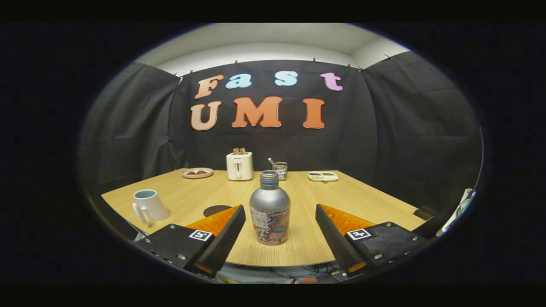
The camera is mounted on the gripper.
Q1. How far is point (344,106) away from the light wooden table at (298,251)? (Unit: millimeters) Answer in a sentence.
A1. Measured in 3D, the distance from point (344,106) to the light wooden table at (298,251) is 1088mm.

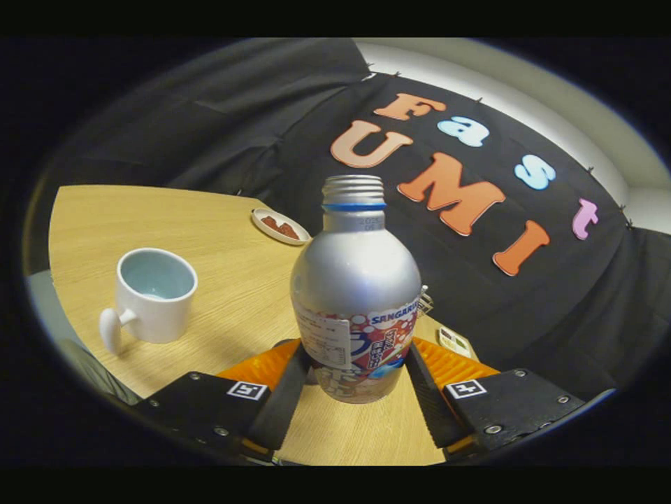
Q2. How far is the wooden table at (226,230) away from the silver bottle at (355,294)? (Unit: millimeters) Answer in a sentence.
A2. Measured in 3D, the distance from the wooden table at (226,230) to the silver bottle at (355,294) is 529mm.

